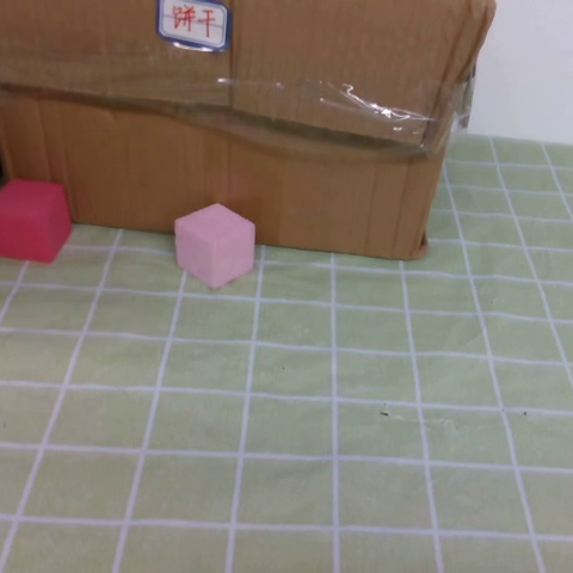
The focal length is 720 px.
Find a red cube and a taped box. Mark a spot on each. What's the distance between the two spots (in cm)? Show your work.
Red cube: pixel (28, 215), depth ≈ 45.2 cm
Taped box: pixel (303, 114), depth ≈ 44.3 cm
Gap across the image ≈ 18.2 cm
Depth gap = 45.2 − 44.3 = 0.9 cm
Total distance = √(gap across the image² + depth gap²) = √(18.2² + 0.9²) = 18.2 cm
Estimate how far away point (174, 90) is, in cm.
43.1
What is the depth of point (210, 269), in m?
0.47
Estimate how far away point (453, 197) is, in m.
0.62
